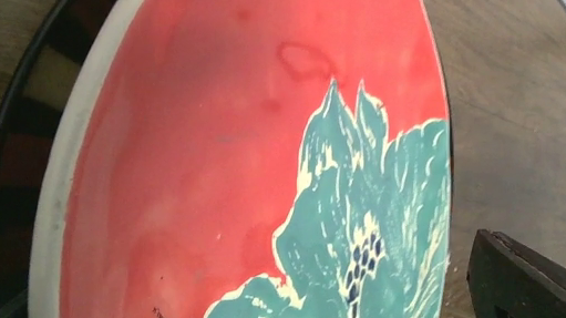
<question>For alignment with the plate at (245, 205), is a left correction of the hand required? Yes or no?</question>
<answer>Yes</answer>
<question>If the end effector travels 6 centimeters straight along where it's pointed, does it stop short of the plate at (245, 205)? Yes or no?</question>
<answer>No</answer>
